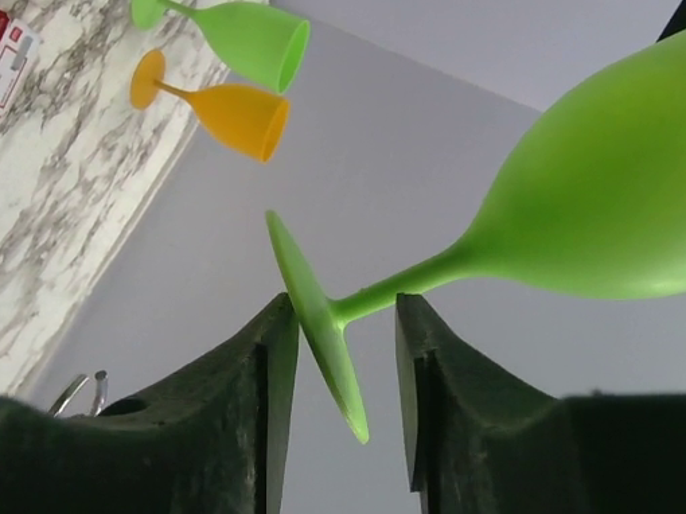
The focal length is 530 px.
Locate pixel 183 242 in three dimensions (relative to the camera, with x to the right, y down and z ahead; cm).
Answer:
(-23.8, -2.2, 80.7)

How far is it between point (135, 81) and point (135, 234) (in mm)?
265

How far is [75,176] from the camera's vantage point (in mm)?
577

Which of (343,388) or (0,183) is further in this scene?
(0,183)

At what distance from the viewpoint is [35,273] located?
585mm

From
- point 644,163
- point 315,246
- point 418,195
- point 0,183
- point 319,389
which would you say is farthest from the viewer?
point 418,195

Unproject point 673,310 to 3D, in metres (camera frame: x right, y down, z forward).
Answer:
(0.560, 0.090, 0.867)

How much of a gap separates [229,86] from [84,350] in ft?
1.34

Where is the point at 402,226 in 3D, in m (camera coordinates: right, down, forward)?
(0.099, -0.050, 0.872)

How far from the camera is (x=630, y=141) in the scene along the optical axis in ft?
0.44

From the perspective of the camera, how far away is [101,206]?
2.181 feet

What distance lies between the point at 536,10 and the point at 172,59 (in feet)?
1.82

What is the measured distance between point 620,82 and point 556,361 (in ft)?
2.48

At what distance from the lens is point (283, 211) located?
2.783ft

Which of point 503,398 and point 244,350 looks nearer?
point 503,398

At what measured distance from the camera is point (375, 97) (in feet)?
3.12

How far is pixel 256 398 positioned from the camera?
0.10 m

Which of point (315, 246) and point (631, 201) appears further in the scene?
point (315, 246)

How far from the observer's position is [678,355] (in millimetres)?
842

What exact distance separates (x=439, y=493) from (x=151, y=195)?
787 millimetres

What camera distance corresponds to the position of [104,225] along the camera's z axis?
0.70 meters

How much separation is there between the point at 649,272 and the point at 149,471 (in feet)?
0.45

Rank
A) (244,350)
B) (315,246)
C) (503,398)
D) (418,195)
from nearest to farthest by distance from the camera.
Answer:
(503,398), (244,350), (315,246), (418,195)
